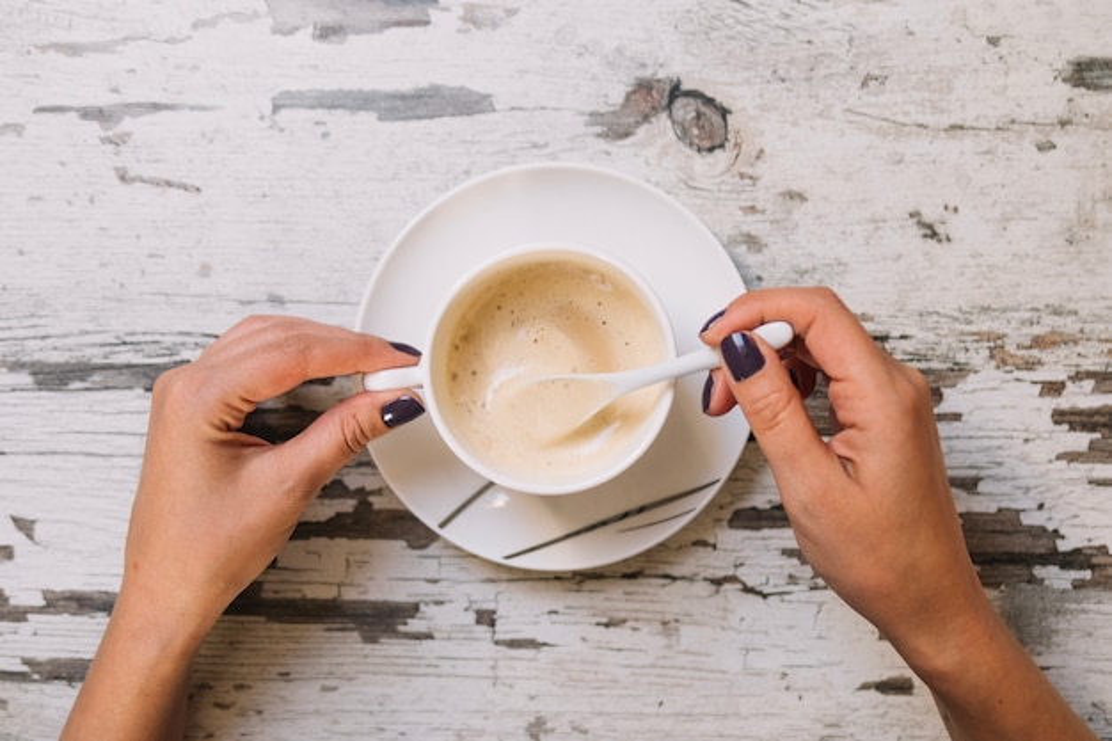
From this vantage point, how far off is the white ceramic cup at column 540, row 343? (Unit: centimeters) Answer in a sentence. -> Along the camera's viewing axis, the white ceramic cup at column 540, row 343 is 55.5 centimeters out.
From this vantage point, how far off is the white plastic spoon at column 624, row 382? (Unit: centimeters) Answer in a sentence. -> Along the camera's viewing axis, the white plastic spoon at column 624, row 382 is 51.0 centimeters out.
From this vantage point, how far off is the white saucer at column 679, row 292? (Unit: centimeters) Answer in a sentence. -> Along the camera's viewing axis, the white saucer at column 679, row 292 is 54.4 centimeters out.
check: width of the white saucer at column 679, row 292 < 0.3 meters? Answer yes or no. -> yes
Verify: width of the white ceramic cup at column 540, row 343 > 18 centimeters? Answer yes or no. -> no
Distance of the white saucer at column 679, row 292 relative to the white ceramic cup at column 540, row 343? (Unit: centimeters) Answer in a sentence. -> distance from the white ceramic cup at column 540, row 343 to the white saucer at column 679, row 292 is roughly 5.4 centimeters
